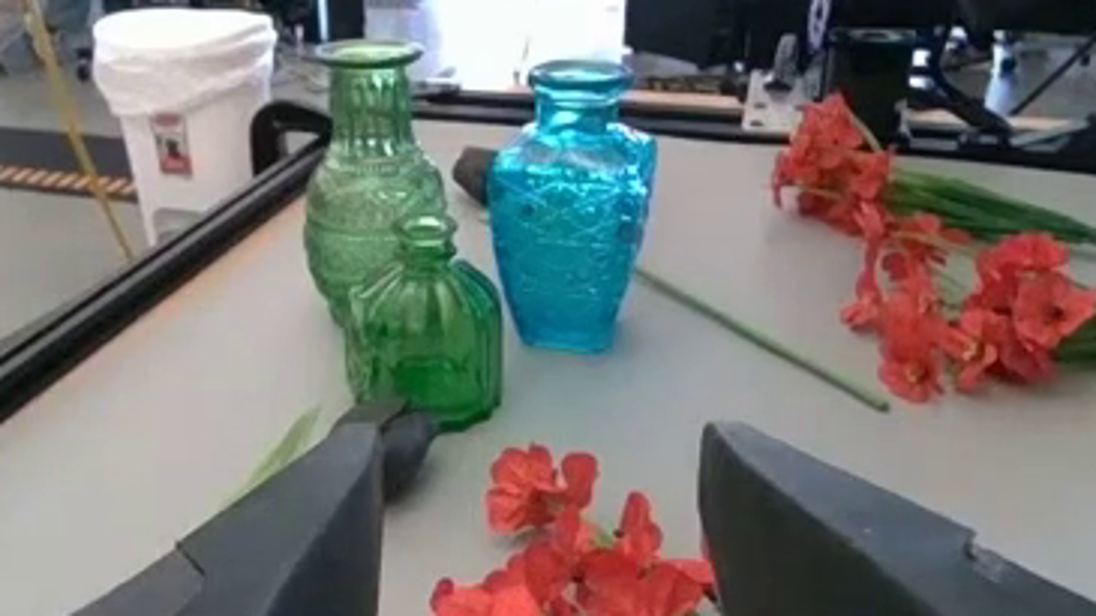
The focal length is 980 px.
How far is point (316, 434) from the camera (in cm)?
40.5
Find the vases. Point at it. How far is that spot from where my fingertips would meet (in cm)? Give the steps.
Where the fingertips would meet: pixel (542, 486), depth ≈ 11.0 cm
Vases: pixel (572, 250), depth ≈ 43.4 cm
Ahead = object depth - fingertip depth = 43.4 - 11.0 = 32.4 cm
Right of the fingertips ≈ 4.3 cm
Down from the fingertips ≈ -4.8 cm
Distance = sqrt(ahead^2 + right^2 + down^2) = sqrt(32.4^2 + 4.3^2 + (-4.8)^2) = 33.0 cm
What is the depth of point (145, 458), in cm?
39.1
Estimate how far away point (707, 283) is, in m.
0.526
